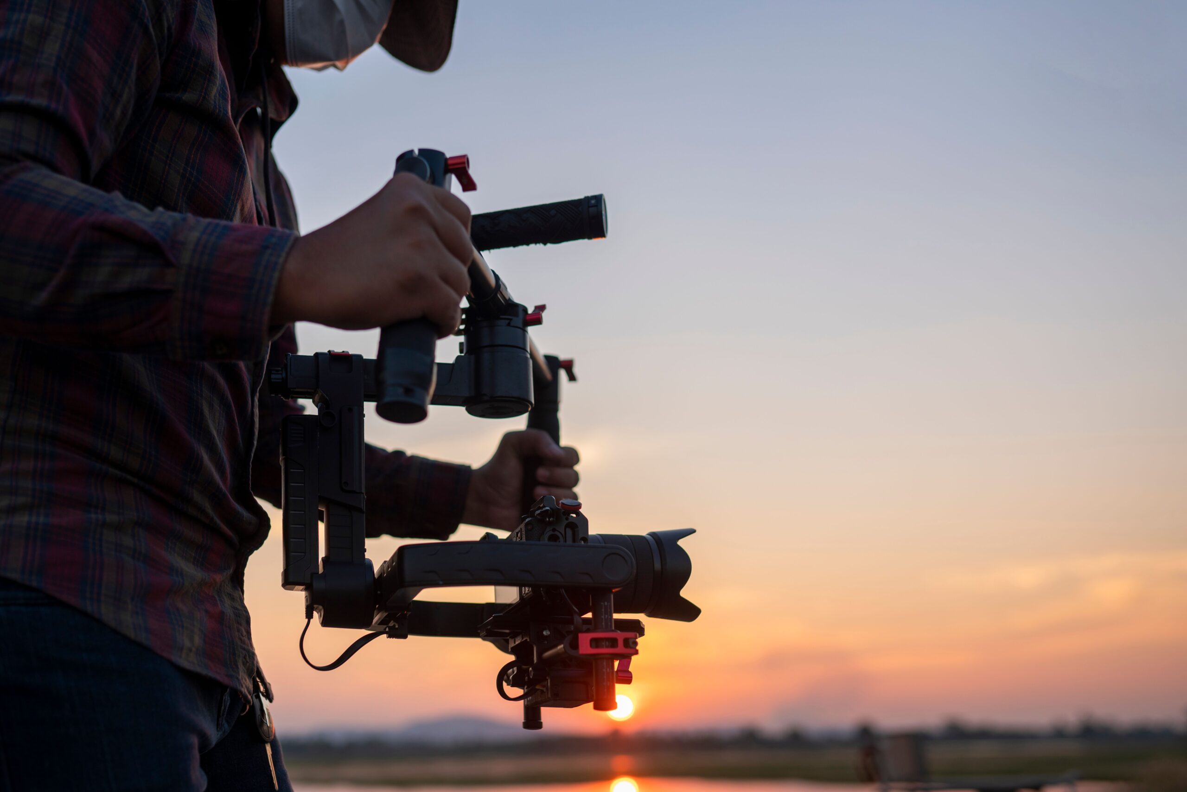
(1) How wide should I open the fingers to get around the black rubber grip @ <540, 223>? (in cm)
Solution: 3.0
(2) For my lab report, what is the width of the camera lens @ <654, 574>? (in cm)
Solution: 7.4
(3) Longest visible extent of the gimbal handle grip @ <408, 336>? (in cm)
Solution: 16.1
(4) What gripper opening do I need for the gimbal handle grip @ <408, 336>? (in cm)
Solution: 3.1
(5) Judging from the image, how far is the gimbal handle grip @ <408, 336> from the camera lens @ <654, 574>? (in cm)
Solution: 32.9
